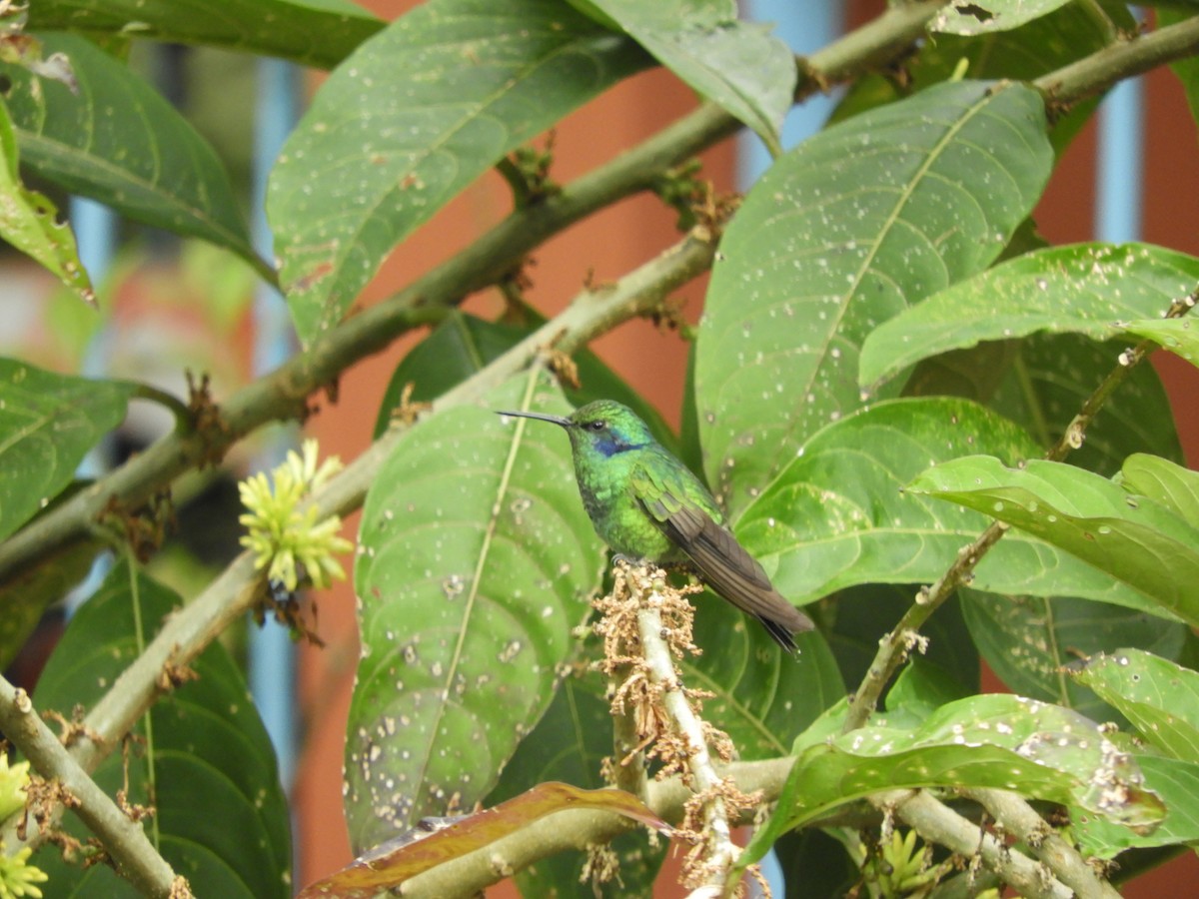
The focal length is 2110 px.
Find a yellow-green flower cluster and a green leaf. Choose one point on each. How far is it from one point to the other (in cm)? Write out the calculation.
Yellow-green flower cluster: at (292, 523), depth ≈ 54.5 cm
Green leaf: at (461, 609), depth ≈ 52.2 cm
Gap across the image ≈ 4.9 cm
Depth gap = 54.5 - 52.2 = 2.3 cm
Distance = sqrt(gap across the image^2 + depth gap^2) = sqrt(4.9^2 + 2.3^2) = 5.4 cm
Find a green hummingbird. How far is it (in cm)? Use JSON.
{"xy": [664, 511], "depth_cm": 54.2}
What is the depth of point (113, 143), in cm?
64.7
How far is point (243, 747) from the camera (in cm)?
58.7
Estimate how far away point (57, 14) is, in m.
0.620
